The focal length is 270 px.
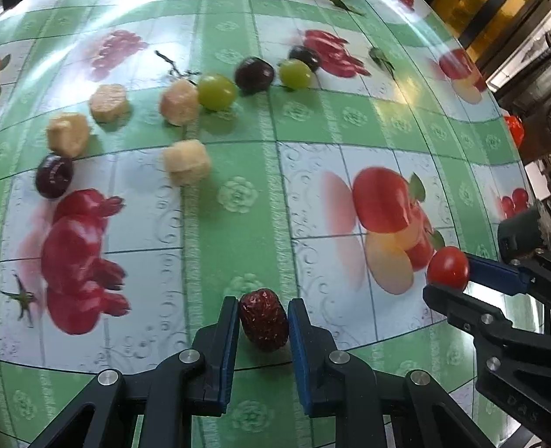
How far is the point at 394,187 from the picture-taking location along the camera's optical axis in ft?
0.603

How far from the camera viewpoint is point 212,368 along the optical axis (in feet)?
0.232

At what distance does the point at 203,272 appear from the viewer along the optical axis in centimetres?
13.7

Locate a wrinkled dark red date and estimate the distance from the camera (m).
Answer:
(264,319), 0.107 m

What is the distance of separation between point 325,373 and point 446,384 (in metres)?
0.150

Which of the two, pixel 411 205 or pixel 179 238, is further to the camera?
pixel 411 205

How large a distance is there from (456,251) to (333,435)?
0.445ft

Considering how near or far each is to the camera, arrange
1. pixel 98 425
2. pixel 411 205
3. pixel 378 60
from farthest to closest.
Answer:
pixel 378 60, pixel 411 205, pixel 98 425

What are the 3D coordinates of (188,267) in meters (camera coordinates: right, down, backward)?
(-0.046, 0.023, -0.137)

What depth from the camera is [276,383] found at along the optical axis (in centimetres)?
12.5

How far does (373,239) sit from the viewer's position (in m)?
0.166

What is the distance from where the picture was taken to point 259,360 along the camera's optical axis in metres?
0.128

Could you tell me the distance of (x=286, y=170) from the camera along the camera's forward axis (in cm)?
16.9

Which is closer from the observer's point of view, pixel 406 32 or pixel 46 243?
pixel 46 243

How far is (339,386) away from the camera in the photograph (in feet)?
0.217

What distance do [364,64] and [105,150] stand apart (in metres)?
0.254

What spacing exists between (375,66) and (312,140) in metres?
0.151

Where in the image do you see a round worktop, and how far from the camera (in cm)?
[239,229], 15.0 cm

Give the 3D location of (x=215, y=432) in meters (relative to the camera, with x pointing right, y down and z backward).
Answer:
(-0.031, 0.110, -0.108)
